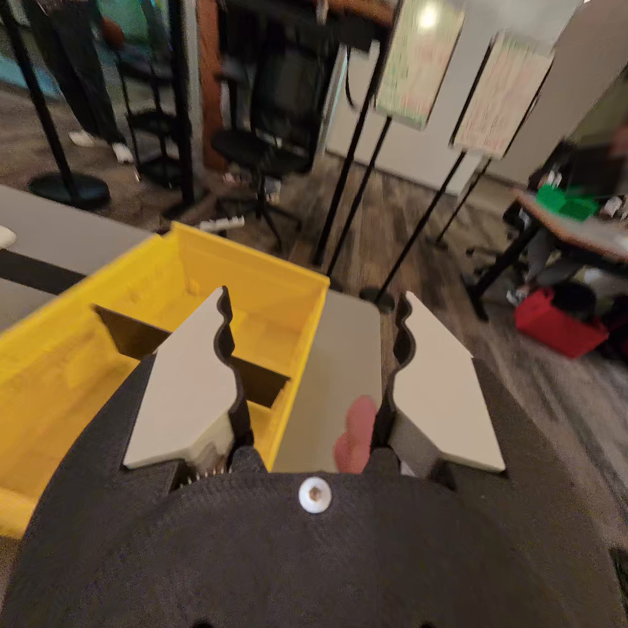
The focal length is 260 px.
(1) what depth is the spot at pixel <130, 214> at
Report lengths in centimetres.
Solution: Around 170.1 cm.
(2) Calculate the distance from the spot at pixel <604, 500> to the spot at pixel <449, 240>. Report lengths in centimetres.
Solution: About 232.4 cm.
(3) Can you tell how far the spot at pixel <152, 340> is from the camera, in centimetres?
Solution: The camera is 26.5 cm from the spot at pixel <152, 340>.
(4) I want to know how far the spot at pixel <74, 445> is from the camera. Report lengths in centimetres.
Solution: Its depth is about 6.1 cm.
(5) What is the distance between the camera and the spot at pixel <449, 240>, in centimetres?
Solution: Maybe 283.2 cm.
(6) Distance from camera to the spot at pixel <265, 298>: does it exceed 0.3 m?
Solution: yes
